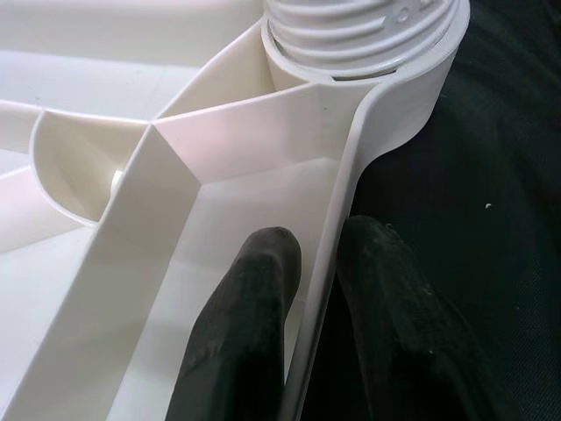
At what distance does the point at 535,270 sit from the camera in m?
0.105

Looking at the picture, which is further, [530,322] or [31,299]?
[31,299]

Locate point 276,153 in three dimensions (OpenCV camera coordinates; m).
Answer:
(-0.003, -0.022, 0.134)

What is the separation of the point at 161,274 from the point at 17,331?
2.49 inches

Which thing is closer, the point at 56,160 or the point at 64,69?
the point at 56,160

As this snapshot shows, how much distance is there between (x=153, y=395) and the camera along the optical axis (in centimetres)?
11.5

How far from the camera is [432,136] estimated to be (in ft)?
0.435

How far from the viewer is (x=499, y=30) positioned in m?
0.147

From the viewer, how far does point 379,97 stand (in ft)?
0.322

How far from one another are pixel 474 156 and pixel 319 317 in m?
0.087

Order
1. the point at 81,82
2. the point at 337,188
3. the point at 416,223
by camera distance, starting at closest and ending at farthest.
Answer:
the point at 337,188
the point at 416,223
the point at 81,82

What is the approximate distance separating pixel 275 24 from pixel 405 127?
0.181 ft

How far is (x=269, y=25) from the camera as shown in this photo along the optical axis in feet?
0.371

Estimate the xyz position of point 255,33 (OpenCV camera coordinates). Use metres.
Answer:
(-0.009, -0.060, 0.119)

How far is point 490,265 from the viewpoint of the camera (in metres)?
0.109

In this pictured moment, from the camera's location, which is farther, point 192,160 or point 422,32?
point 192,160

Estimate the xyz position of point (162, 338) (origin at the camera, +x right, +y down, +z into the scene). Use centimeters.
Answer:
(-4.2, 4.4, 12.3)

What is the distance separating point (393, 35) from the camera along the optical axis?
0.093 meters

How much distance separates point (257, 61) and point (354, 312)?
95mm

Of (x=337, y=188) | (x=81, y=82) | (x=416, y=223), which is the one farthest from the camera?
(x=81, y=82)

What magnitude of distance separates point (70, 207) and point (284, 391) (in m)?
0.094

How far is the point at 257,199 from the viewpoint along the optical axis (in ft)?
0.457

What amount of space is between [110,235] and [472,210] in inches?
4.52
